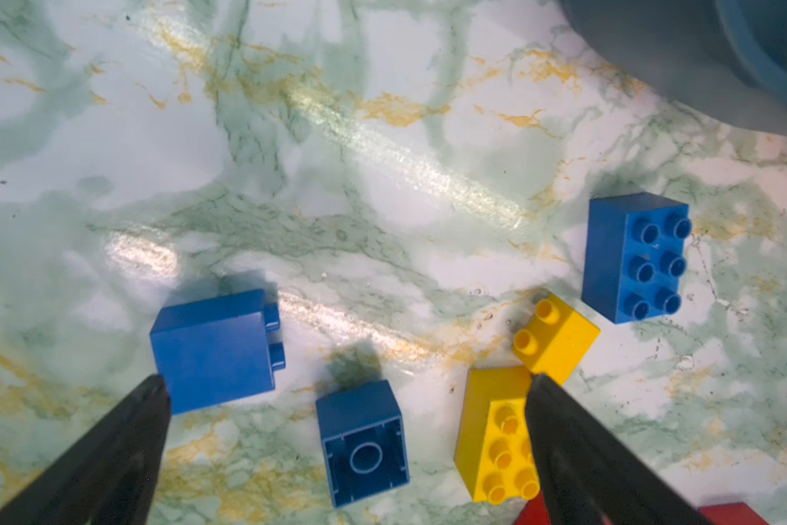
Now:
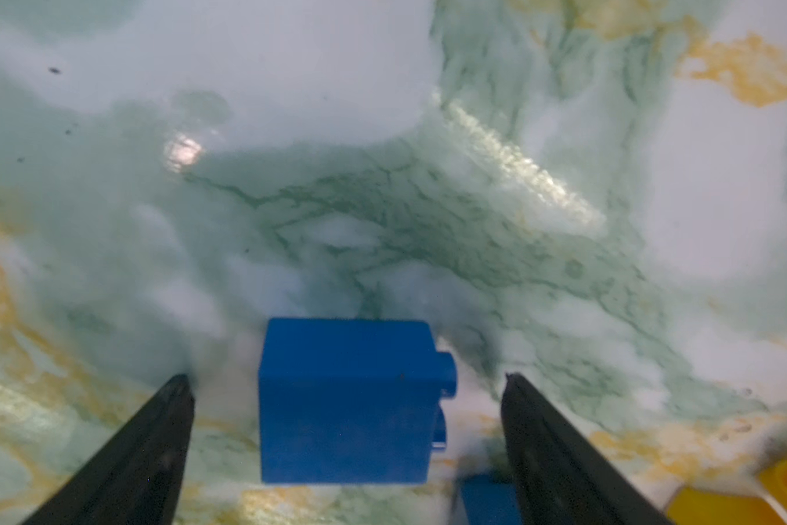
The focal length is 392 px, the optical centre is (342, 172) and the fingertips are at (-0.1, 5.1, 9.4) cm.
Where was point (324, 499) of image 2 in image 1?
[229, 442]
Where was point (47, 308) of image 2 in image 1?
[8, 335]
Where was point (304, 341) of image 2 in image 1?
[181, 314]
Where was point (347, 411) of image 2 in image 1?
[210, 346]
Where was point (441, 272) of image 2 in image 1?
[262, 254]
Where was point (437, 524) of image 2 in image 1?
[316, 443]
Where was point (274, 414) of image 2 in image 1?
[167, 369]
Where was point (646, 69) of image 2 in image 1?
[337, 119]
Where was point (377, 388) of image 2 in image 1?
[224, 327]
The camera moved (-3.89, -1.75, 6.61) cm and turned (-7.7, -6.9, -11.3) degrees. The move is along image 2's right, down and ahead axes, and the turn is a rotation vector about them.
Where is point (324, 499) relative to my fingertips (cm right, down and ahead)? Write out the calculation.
Same point in image 1: (229, 442)
Lens distortion: small
With the camera's turn undone = (229, 442) rotated by (7.7, 6.9, 11.3) degrees = (244, 344)
Parallax in y = 344 - 499 = -155 px
Pixels from centre = 344 - 172 = 172 px
Depth = (focal length * move down - pixels from centre * move ahead) / parallax = (392 * (-1.75) - 172 * 6.61) / (-155) = (-686 - 1136.92) / (-155) = -1822.92 / (-155) = 11.8 cm
Right of the camera ≈ -0.5 cm
Down from the camera ≈ 9.3 cm
Offset = (right, down, depth) - fingertips = (-0.5, 9.3, 11.8) - (-0.1, 5.1, 9.4) = (-0.4, 4.2, 2.4) cm
Between the fingers? no
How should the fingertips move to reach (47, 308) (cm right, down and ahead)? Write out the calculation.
Same point in image 1: (8, 335)
Lens distortion: small
With the camera's turn undone = (8, 335) rotated by (7.7, 6.9, 11.3) degrees = (74, 210)
Parallax in y = 210 - 308 = -98 px
Pixels from centre = 210 - 172 = 38 px
Depth = (focal length * move down - pixels from centre * move ahead) / parallax = (392 * (-1.75) - 38 * 6.61) / (-98) = (-686 - 251.18) / (-98) = -937.18 / (-98) = 9.6 cm
Right of the camera ≈ -7.3 cm
Down from the camera ≈ 3.1 cm
Offset = (right, down, depth) - fingertips = (-7.3, 3.1, 9.6) - (-0.1, 5.1, 9.4) = (-7.2, -2.0, 0.2) cm
Between the fingers? no
